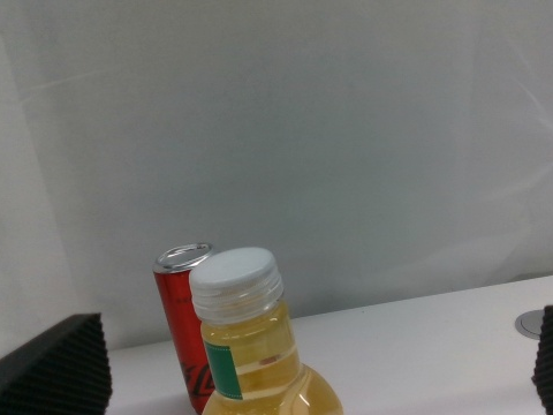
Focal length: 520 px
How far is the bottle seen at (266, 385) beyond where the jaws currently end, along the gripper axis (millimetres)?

about 80 millimetres

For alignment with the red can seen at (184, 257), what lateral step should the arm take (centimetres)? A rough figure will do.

11 centimetres to the left

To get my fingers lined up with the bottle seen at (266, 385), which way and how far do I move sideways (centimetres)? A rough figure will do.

2 centimetres to the left

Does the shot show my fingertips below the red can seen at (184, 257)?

yep

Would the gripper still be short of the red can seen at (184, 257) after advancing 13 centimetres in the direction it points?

yep

